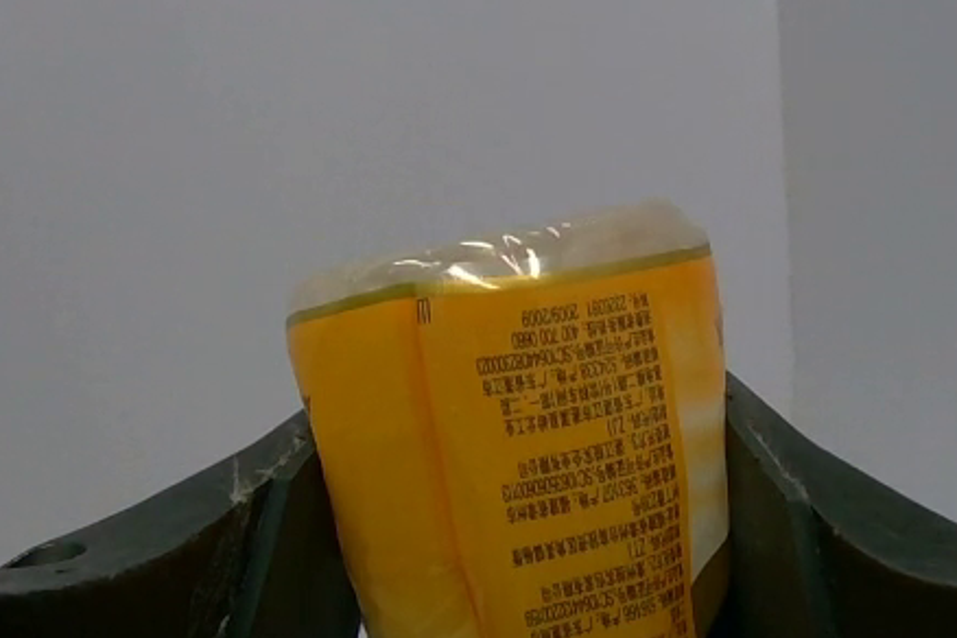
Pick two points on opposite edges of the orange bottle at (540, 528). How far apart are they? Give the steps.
True size ~ 5.0 cm
Endpoints: (347, 566), (727, 492)
Size in pixels = sqrt((727 - 347)**2 + (566 - 492)**2) = 387 px
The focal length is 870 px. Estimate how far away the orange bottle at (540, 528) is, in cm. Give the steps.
Distance = focal length * true size / size in pixels = 870 * 5.0 / 387 = 11.2 cm
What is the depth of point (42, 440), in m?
0.454
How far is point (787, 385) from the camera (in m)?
0.658
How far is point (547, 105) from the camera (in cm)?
52.5
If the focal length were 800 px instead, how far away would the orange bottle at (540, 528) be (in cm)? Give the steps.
Distance = focal length * true size / size in pixels = 800 * 5.0 / 387 = 10.3 cm
